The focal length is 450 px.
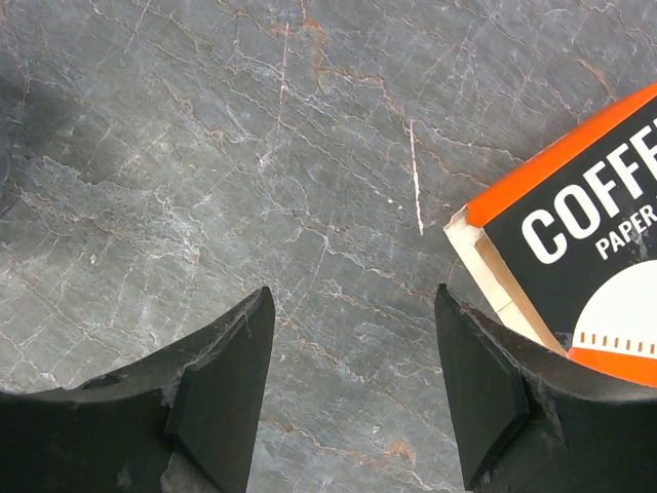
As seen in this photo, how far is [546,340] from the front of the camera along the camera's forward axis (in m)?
0.23

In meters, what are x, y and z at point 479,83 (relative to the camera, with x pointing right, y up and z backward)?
(0.092, 0.099, -0.264)

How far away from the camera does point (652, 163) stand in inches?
8.42

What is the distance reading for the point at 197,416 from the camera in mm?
81

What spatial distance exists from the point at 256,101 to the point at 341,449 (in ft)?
0.69

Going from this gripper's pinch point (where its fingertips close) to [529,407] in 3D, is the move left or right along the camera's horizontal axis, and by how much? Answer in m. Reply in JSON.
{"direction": "right", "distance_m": 0.023}

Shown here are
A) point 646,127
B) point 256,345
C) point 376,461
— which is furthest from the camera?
point 376,461

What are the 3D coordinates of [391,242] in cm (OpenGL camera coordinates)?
(3.8, 0.2, -26.4)

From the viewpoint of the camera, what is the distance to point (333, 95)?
0.26 metres

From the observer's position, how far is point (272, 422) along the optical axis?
0.868ft

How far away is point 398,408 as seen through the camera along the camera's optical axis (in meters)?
0.27

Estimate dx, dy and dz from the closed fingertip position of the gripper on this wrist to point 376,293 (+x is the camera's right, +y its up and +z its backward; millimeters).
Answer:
(20, -11, -116)

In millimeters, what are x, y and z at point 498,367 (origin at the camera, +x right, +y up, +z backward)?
(33, -23, -83)

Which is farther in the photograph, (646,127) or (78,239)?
(78,239)

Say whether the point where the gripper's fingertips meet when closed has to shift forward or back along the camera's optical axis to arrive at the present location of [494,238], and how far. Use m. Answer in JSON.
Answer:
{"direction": "forward", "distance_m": 0.060}

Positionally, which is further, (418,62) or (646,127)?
(418,62)

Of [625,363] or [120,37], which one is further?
[120,37]

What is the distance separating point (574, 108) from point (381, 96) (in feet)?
0.41

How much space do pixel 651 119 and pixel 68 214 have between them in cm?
31.3

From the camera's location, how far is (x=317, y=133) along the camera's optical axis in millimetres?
258

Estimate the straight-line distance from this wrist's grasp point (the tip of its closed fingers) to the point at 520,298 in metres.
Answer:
0.12

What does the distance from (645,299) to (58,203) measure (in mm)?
315

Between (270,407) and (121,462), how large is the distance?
0.22 meters

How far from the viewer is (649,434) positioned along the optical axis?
0.143 feet

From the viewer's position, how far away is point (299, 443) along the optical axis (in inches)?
10.48

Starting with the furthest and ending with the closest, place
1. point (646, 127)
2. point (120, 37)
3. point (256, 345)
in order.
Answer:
point (120, 37), point (646, 127), point (256, 345)
